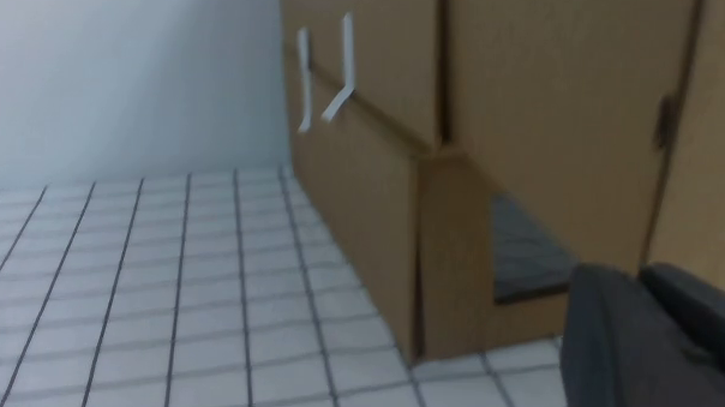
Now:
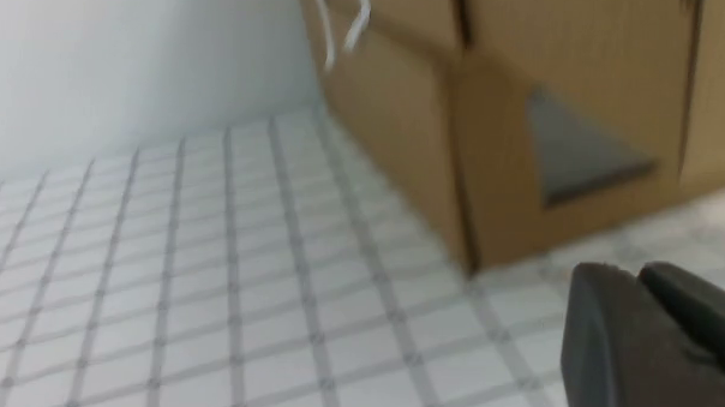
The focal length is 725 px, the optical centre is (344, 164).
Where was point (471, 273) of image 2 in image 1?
[413, 361]
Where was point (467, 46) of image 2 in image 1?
[445, 143]
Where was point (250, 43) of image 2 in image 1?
[227, 96]
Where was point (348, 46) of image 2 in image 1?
[326, 117]
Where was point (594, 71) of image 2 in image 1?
[562, 191]
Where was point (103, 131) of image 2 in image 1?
[64, 158]
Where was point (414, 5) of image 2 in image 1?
[398, 93]
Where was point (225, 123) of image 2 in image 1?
[188, 169]
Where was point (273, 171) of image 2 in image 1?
[230, 226]
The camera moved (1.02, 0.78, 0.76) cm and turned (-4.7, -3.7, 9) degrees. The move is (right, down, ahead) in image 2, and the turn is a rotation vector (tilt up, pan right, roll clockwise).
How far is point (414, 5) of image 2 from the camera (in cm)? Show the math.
In image 1: (398, 93)
Lens distortion: small
With the camera's turn undone = (398, 93) rotated by (4.7, 3.7, -9) degrees = (429, 20)
Shift in x = 429 − 414 = 15 px
Pixels from centre = 429 − 344 = 85 px
Depth = (focal length × move right − pixels from centre × move ahead) / shift = (725 × 1.02 − 85 × 0.76) / 15 = (739.5 − 64.6) / 15 = 674.9 / 15 = 45.0 cm
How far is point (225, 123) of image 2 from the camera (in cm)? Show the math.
In image 1: (188, 169)
Lens distortion: small
With the camera's turn undone = (188, 169) rotated by (4.7, 3.7, -9) degrees = (234, 130)
Shift in x = 234 − 225 = 9 px, too small to triangulate
Depth ≈ 81.3 cm
